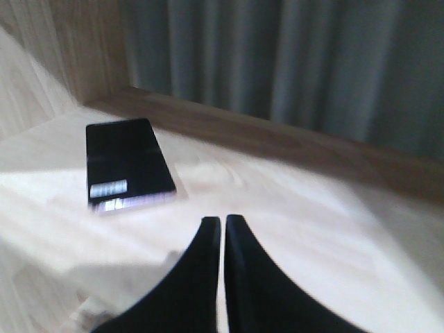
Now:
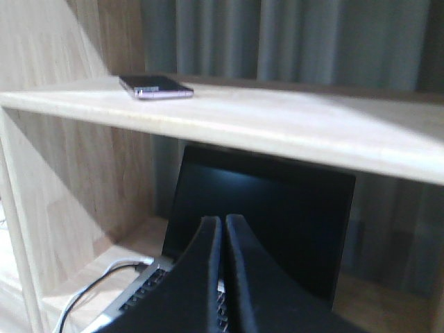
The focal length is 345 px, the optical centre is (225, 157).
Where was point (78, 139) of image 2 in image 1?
hidden
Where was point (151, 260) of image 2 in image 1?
hidden
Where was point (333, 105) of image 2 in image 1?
[378, 240]
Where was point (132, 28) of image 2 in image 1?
[109, 36]
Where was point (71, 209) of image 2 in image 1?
[42, 272]
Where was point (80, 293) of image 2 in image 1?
out of view
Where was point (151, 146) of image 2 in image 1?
hidden
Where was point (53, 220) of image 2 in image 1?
[19, 291]
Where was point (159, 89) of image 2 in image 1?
[126, 189]
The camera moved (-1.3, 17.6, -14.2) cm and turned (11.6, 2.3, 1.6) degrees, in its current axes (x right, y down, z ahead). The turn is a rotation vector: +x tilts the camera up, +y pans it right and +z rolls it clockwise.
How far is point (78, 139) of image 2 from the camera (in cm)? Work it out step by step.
Same point in image 1: hidden, so can't triangulate
Depth by eye ≈ 56.6 cm
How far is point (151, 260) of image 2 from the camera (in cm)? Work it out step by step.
Same point in image 1: hidden, so can't triangulate
Depth by eye ≈ 62.2 cm
